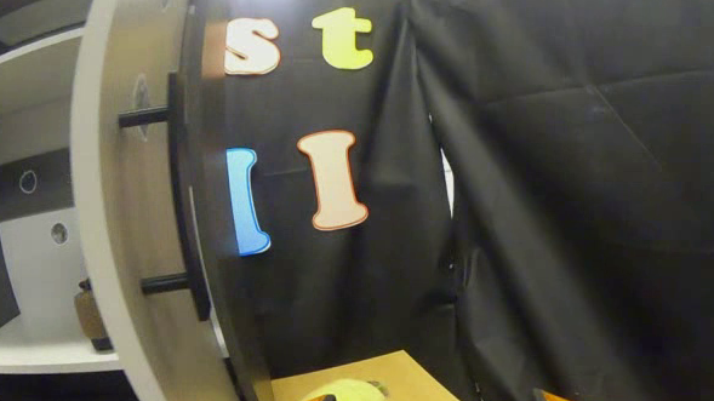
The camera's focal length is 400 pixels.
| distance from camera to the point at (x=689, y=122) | 46 centimeters |
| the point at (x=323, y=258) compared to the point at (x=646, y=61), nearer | the point at (x=646, y=61) |
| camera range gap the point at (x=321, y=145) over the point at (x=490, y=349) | 16 centimeters |
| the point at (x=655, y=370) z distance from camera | 51 centimeters |
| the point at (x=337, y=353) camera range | 103 centimeters |
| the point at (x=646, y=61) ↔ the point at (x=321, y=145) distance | 84 centimeters |
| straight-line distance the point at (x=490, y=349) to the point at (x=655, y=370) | 48 centimeters |
